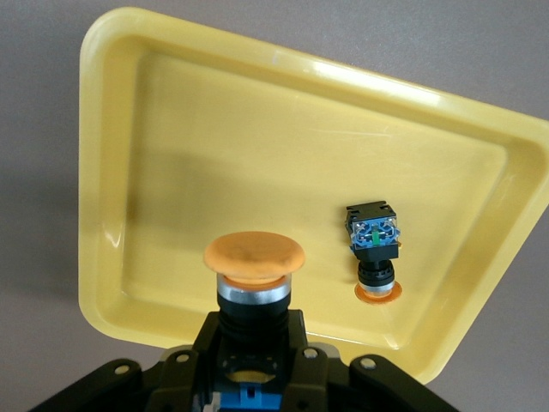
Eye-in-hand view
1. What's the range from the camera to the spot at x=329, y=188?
Roughly 26.5cm
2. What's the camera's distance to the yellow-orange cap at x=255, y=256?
Roughly 12.2cm
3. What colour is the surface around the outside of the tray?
Grey
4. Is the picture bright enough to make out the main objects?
Yes, bright enough
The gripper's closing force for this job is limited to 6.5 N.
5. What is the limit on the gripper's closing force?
The closing force is limited to 6.5 N.
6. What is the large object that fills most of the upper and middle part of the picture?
It is a shallow plastic tray.
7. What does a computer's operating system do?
It manages the computer's hardware and lets other programs run.
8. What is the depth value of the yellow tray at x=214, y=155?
Roughly 25.5cm
